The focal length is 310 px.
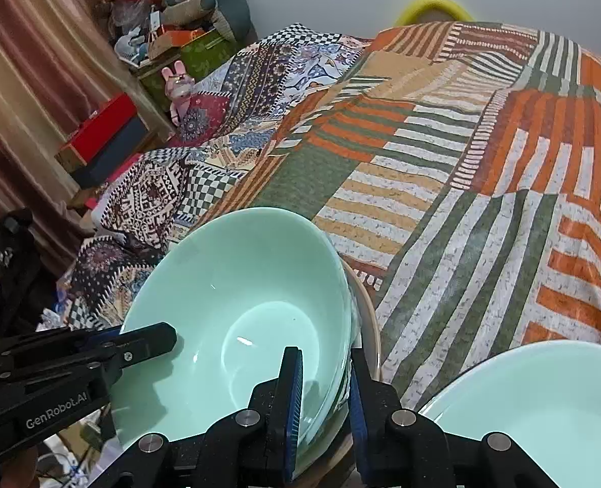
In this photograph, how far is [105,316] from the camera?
1.603 ft

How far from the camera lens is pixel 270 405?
0.082 metres

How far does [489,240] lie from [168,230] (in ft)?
1.871

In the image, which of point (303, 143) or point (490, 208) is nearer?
point (490, 208)

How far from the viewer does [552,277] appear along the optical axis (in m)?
0.143

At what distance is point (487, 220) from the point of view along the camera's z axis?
19.4cm

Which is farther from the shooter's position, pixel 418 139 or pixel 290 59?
pixel 290 59

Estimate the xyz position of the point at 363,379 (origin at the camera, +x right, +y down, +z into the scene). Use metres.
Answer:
(0.020, 0.043, 0.092)

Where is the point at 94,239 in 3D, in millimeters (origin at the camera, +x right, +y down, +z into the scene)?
(-447, -23, 575)

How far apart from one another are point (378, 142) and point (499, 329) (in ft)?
0.721

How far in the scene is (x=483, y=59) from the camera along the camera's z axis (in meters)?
0.392

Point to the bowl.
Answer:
(246, 322)

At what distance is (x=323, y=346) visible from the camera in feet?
0.475

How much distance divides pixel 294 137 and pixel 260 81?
21.03 inches

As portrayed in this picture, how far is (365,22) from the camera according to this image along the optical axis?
1.198 m

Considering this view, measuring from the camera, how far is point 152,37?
120.8 centimetres

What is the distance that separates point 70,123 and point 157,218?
114.8cm

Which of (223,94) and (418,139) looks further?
(223,94)
